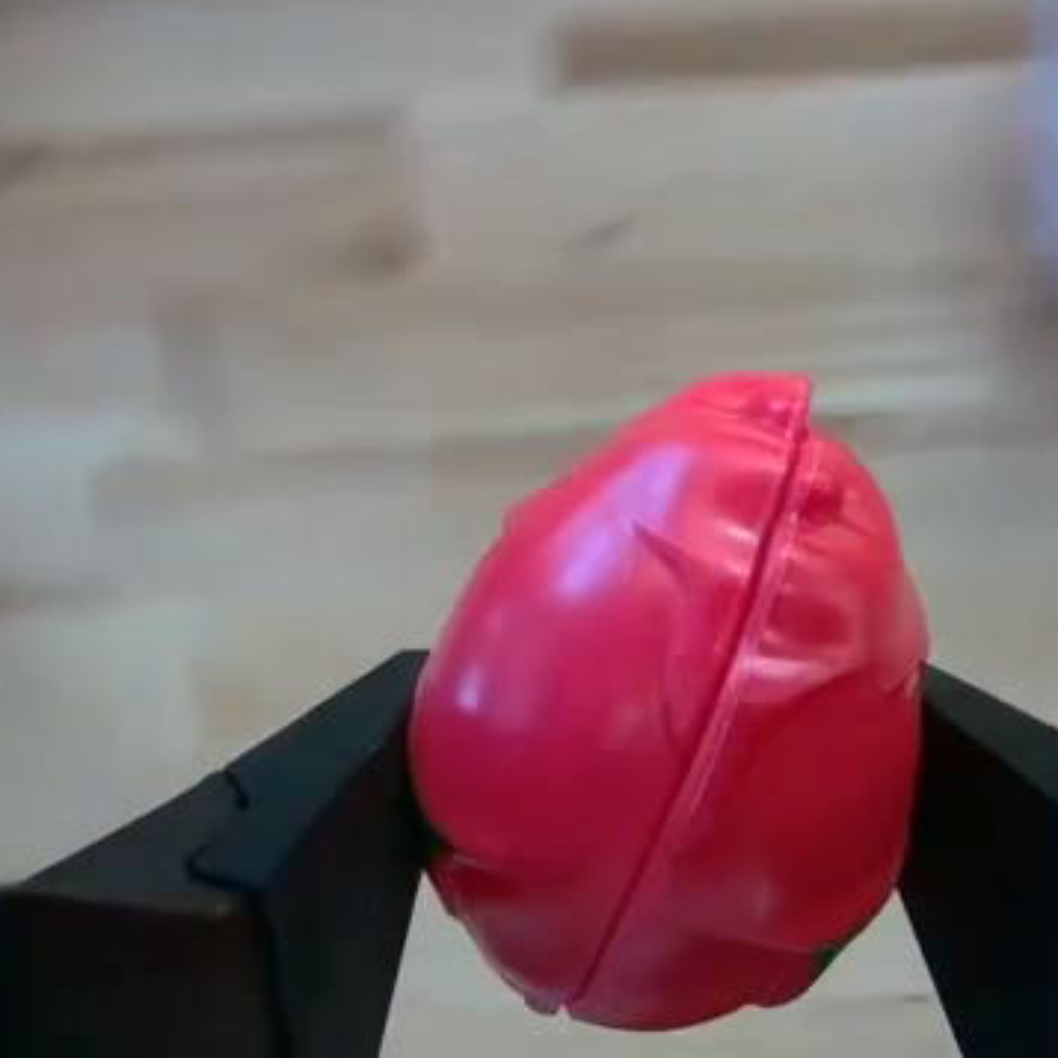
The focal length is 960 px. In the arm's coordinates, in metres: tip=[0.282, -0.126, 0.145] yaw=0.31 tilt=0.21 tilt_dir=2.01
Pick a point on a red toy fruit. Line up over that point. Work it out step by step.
Red toy fruit: pixel (668, 703)
Where the gripper would land: (667, 700)
Error right in the picture ≈ -0.002 m
Error up in the picture ≈ 0.010 m
Picture right, in the arm's axes = (cos(yaw), sin(yaw)) = (cos(0.31), sin(0.31)) = (0.952, 0.305)
Picture up, in the arm's axes = (-sin(yaw), cos(yaw)) = (-0.305, 0.952)
Move = error right * picture right + error up * picture up = -0.002 * (0.952, 0.305) + 0.010 * (-0.305, 0.952) = (-0.005, 0.009) m
New position = tip + move = (0.282, -0.126) + (-0.005, 0.009) = (0.277, -0.117) m
Length of the move = sqrt((-0.005)^2 + 0.009^2) = 0.010 m
Lined up already (within 0.02 m)? 0.010 < 0.02, so yes
